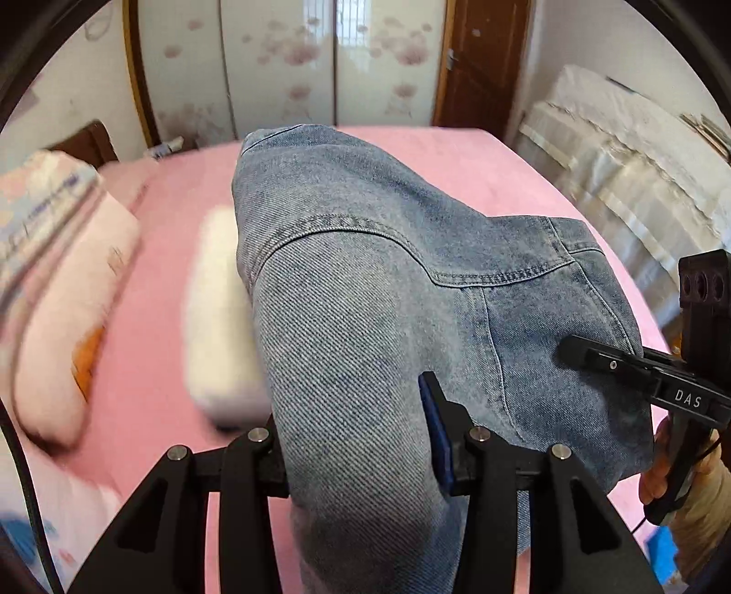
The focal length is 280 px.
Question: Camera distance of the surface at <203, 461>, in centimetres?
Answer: The depth is 7.2 cm.

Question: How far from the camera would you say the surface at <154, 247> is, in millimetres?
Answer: Depth: 647 mm.

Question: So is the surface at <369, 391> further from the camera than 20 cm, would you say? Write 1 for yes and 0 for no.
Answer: 0

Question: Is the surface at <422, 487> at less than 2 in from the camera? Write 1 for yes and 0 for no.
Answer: 0

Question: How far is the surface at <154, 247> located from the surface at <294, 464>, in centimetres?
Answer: About 85.7 cm apart.

